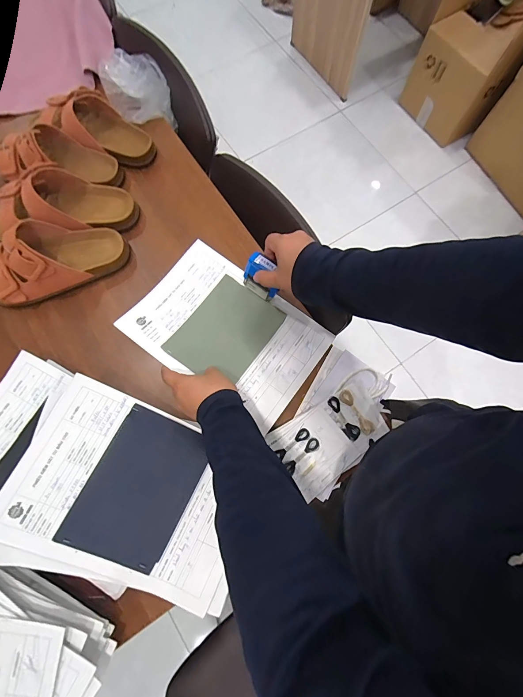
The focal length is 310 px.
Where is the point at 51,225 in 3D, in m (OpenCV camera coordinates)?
(-0.337, -0.197, 0.502)

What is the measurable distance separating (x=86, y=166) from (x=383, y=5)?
1925 mm

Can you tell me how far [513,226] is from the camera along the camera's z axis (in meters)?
1.415

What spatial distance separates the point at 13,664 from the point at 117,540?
0.145 metres

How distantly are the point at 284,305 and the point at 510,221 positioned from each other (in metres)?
1.494

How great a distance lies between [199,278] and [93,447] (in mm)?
304

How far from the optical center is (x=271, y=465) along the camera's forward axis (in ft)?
1.050

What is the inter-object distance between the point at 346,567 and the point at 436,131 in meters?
1.947

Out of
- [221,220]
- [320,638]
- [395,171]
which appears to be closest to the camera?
[320,638]

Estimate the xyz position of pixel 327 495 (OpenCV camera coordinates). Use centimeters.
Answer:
(9.5, 21.4, 45.6)

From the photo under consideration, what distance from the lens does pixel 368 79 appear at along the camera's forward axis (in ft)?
5.224

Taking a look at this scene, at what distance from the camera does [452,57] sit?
1.255 meters

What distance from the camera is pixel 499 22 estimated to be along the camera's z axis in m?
1.286

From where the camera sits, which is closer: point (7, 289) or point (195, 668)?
point (7, 289)

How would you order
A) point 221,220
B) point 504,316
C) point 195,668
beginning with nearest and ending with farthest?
1. point 504,316
2. point 221,220
3. point 195,668

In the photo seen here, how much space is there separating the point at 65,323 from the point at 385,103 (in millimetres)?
1782

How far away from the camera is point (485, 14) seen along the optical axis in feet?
4.182

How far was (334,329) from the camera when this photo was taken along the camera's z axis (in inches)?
20.21

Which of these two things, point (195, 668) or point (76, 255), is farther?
point (195, 668)

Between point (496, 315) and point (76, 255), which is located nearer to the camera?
point (496, 315)

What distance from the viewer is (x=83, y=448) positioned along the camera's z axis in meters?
0.409

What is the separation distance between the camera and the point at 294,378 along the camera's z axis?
0.499m

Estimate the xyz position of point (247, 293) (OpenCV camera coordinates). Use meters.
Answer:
(-0.024, -0.094, 0.534)
